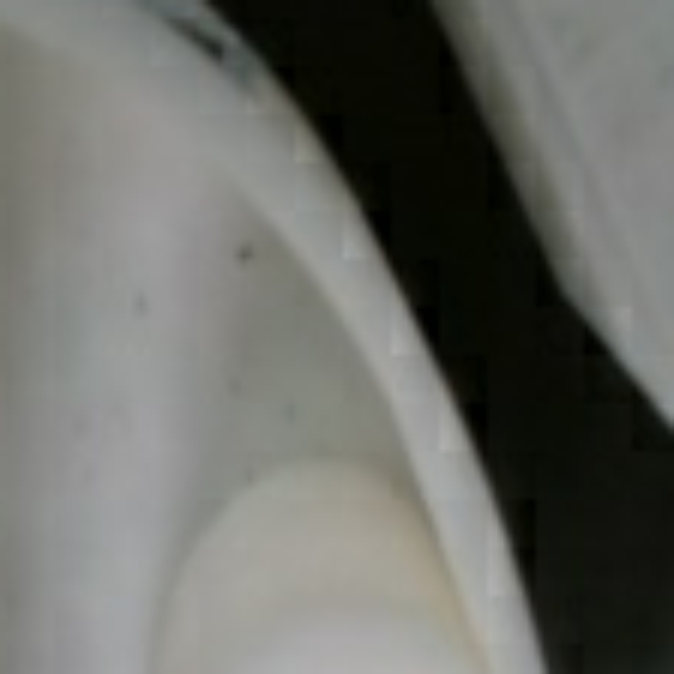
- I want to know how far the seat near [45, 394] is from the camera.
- 80 mm.
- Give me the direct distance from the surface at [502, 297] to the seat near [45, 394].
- 44 mm.
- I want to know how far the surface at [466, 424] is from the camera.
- 96 mm.
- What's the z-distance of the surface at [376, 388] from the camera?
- 92 mm.
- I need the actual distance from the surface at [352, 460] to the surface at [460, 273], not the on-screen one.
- 15 mm.
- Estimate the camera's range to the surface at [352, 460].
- 91 mm.
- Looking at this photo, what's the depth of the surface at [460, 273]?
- 93 mm.
